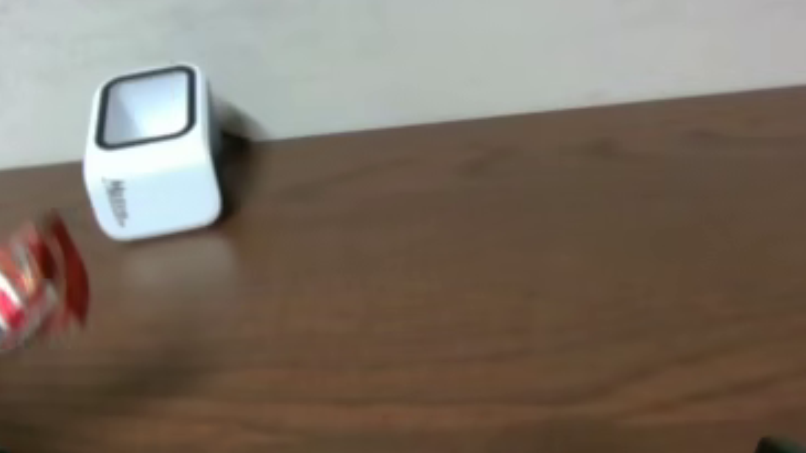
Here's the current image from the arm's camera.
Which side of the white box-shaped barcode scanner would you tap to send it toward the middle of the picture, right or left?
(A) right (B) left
(B) left
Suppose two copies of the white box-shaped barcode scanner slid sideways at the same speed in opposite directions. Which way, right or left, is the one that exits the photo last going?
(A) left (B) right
(B) right
